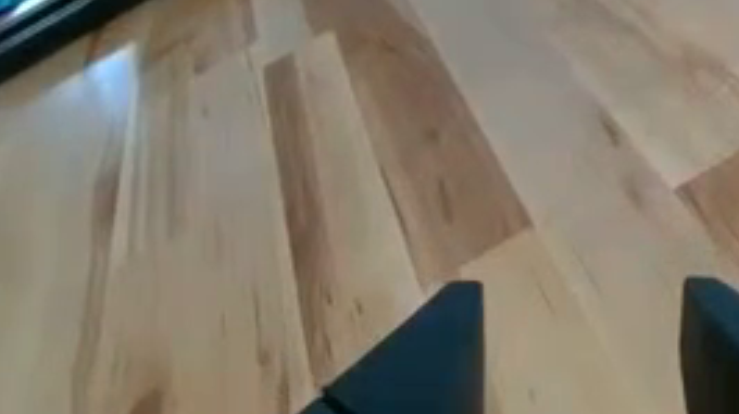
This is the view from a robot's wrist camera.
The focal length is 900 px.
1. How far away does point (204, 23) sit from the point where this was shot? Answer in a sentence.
Looking through the camera, point (204, 23) is about 23.8 in away.
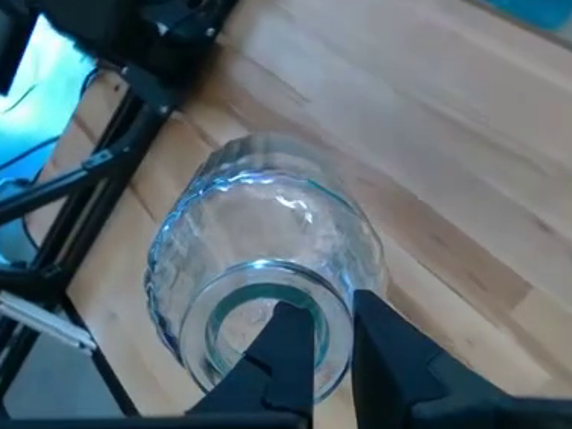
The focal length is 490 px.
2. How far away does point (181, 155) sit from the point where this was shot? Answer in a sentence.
Looking through the camera, point (181, 155) is about 24.1 in away.
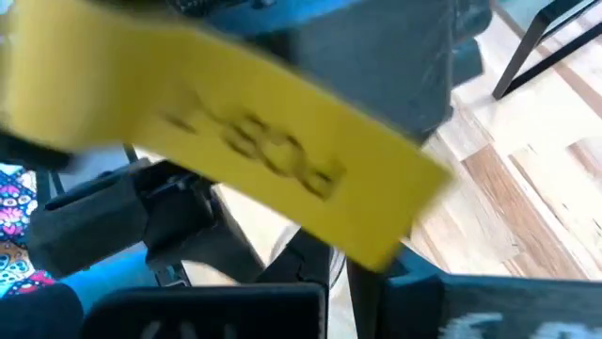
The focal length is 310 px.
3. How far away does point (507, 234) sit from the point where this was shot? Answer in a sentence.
Looking through the camera, point (507, 234) is about 13.4 in away.
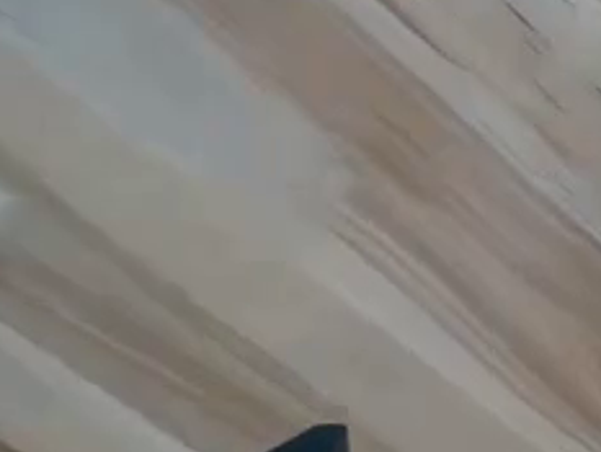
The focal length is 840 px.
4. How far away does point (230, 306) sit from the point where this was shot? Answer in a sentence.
Looking through the camera, point (230, 306) is about 12.5 in away.
